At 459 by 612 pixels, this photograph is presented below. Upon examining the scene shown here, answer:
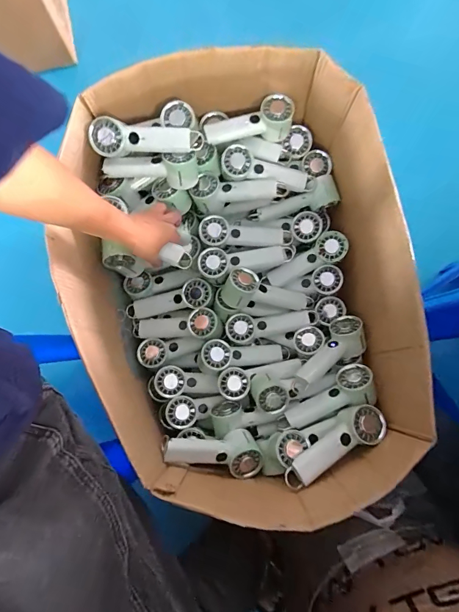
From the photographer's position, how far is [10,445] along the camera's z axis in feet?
1.071

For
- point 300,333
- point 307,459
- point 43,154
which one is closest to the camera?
point 43,154

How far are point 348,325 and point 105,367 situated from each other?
461 millimetres

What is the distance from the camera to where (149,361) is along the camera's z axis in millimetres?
752

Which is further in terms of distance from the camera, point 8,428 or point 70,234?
point 70,234

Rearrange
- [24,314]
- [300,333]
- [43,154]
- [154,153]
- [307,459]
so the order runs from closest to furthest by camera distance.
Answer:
1. [43,154]
2. [24,314]
3. [307,459]
4. [154,153]
5. [300,333]

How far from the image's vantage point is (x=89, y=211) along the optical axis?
1.529 ft

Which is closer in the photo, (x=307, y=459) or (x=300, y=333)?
(x=307, y=459)

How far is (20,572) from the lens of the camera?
0.291m

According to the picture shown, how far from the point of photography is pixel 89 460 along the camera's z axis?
38.0cm

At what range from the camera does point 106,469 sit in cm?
38.8

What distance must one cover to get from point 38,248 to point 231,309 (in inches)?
14.92

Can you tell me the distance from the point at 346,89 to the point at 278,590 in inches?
39.44

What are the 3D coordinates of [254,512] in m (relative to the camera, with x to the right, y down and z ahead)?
(0.035, 0.282, 0.492)

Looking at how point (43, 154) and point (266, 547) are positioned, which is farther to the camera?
point (266, 547)

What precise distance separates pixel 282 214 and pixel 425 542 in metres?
0.637

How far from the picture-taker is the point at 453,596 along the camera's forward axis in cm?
46.9

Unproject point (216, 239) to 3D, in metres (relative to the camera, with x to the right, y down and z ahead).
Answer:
(-0.026, -0.137, 0.737)

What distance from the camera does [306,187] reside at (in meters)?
0.748

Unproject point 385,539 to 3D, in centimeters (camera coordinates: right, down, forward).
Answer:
(25.8, 38.7, 59.6)

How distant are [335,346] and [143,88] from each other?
59.5 centimetres

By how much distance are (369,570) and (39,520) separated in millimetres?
506

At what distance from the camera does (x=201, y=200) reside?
0.723m
